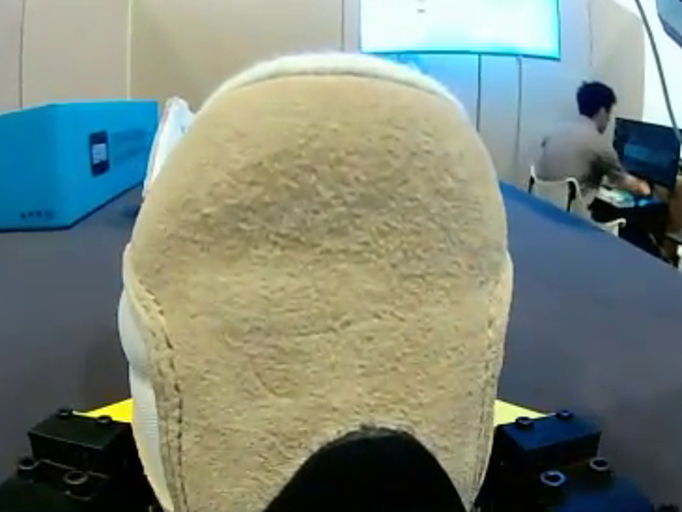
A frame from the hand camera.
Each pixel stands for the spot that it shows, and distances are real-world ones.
spatial distance point column 210, row 413 to point column 535, row 391 - 0.16 m
depth to point column 210, row 413 - 0.05 m
less depth (point column 350, row 47 vs point column 572, row 172) - point column 572, row 172
nearer of point column 531, row 135 and point column 314, row 355 - point column 314, row 355
point column 170, row 32 camera range - 2.16 m
